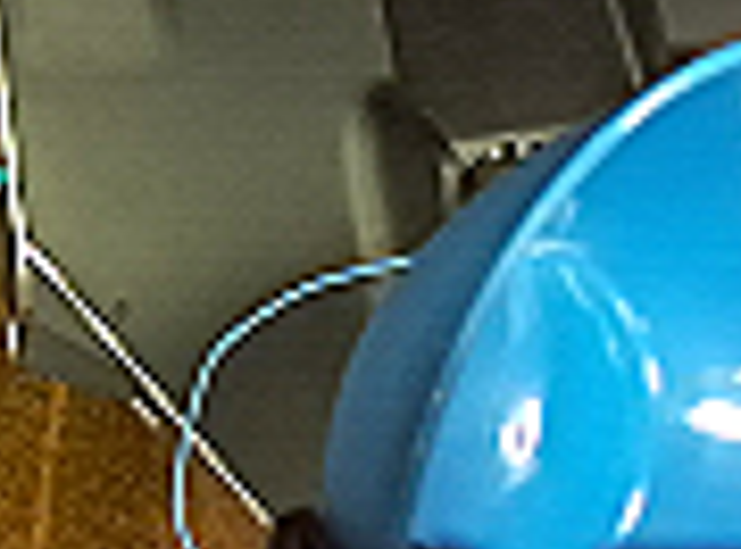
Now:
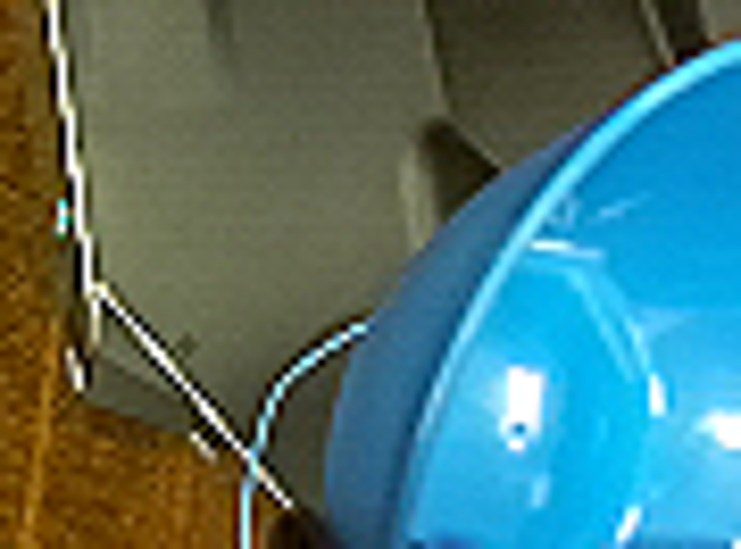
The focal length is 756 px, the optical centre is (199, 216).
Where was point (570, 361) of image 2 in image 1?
moved
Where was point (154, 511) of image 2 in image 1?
out of view
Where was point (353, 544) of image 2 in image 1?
on the gripper
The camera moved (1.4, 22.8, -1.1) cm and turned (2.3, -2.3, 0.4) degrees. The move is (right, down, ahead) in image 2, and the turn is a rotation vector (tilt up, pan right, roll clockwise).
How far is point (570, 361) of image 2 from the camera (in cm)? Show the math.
In image 1: it moved, so can't triangulate
Depth by eye ~ 17.7 cm
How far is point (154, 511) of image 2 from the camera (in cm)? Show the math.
In image 1: out of view, so can't triangulate
Depth by eye ~ 72.4 cm
